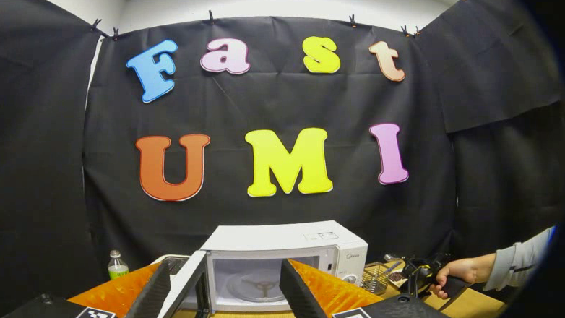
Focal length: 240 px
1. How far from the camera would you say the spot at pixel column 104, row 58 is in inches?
31.5 inches
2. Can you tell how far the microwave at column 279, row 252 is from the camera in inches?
18.8 inches
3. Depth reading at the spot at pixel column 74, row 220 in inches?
23.6 inches
